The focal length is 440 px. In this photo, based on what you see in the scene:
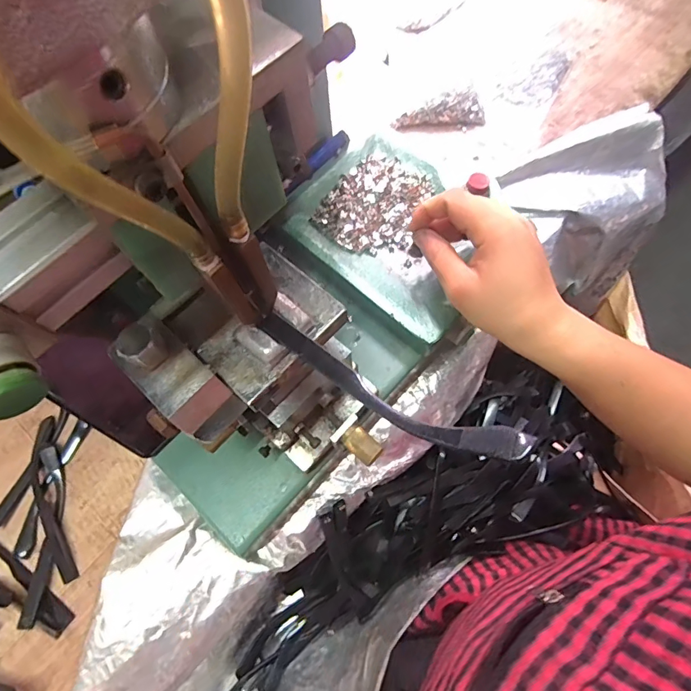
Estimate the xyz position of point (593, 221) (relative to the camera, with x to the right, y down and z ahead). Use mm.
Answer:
(286, -144, 510)

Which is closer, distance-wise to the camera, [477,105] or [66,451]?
[66,451]

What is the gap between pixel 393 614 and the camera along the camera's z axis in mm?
426

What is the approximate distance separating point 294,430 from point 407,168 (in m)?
0.283

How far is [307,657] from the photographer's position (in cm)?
48.4

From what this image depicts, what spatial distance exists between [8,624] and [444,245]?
49.5 cm

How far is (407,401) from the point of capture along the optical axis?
0.426 metres

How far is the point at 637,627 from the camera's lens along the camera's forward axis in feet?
0.711

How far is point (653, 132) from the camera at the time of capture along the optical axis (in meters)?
0.535

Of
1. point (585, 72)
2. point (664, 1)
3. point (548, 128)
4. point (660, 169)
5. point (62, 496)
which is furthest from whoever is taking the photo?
point (664, 1)

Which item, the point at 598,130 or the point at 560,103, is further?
the point at 560,103

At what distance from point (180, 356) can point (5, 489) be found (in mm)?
339

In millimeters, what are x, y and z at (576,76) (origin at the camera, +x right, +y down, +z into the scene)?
(363, -423, 693)

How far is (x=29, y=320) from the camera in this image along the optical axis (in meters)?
0.158

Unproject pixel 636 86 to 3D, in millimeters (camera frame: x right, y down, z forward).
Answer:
(491, -438, 746)

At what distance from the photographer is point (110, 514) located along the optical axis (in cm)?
41.3

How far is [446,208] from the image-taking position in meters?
0.328

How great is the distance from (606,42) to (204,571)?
3.255 ft

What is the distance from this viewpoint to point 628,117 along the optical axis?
0.542 meters

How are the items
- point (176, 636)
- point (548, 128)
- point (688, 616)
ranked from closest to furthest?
1. point (688, 616)
2. point (176, 636)
3. point (548, 128)

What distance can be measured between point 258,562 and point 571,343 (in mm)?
311

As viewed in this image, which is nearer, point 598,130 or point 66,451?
point 66,451

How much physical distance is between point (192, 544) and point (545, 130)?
673mm
